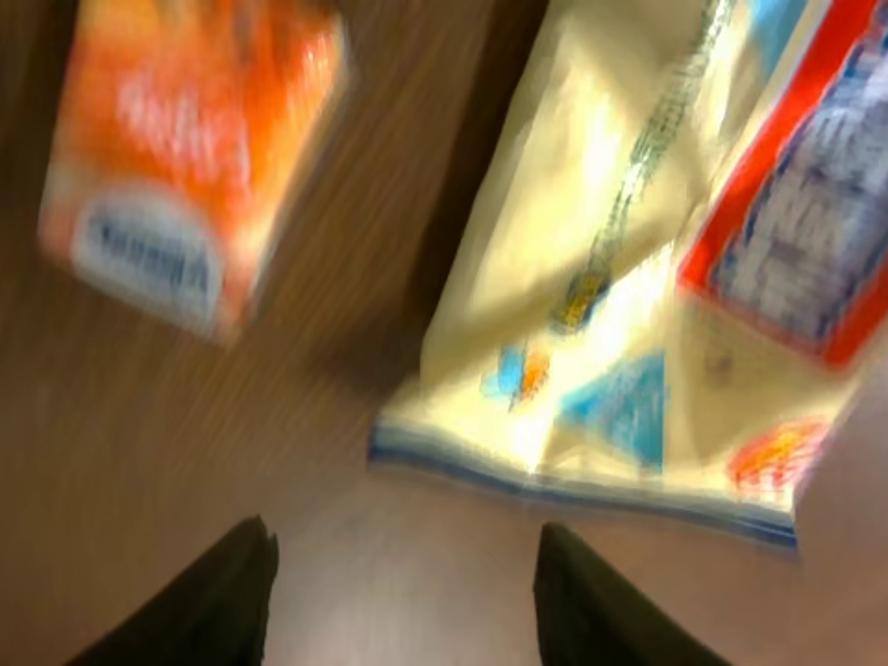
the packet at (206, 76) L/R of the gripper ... left
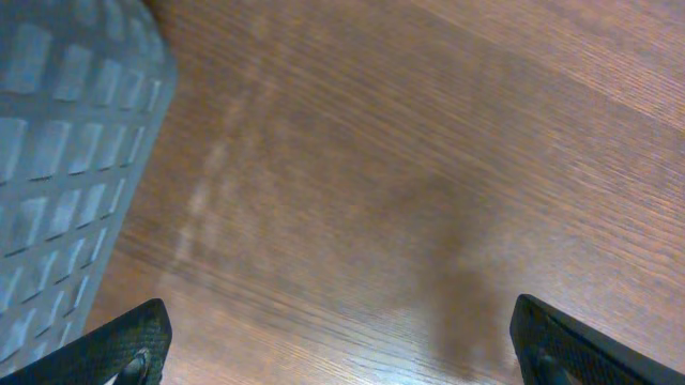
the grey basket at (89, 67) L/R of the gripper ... left
